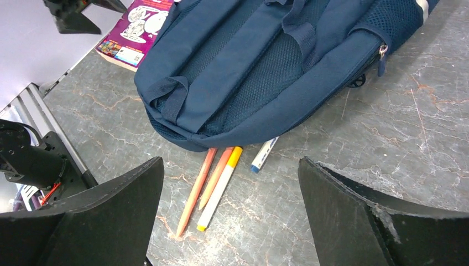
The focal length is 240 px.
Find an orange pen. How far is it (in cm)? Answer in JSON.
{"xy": [209, 158], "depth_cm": 34.9}
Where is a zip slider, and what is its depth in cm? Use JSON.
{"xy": [383, 48], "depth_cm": 26.4}
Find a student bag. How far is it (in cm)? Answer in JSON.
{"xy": [249, 60], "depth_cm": 29.4}
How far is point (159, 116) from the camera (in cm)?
32.1
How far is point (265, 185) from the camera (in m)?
0.314
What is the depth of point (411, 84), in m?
0.307
